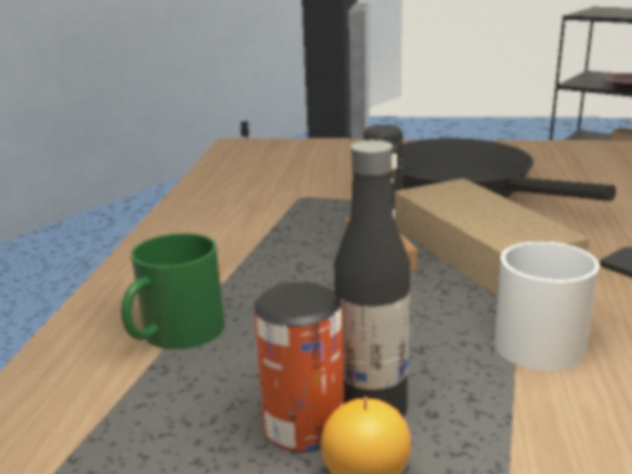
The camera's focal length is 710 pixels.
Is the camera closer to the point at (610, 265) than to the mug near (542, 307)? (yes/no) no
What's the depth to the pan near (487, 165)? about 1.198 m
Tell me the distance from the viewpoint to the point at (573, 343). about 0.635 m
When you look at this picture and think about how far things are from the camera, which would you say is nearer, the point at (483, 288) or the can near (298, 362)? the can near (298, 362)
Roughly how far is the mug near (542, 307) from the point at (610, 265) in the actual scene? about 0.260 m
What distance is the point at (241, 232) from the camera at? about 0.984 m
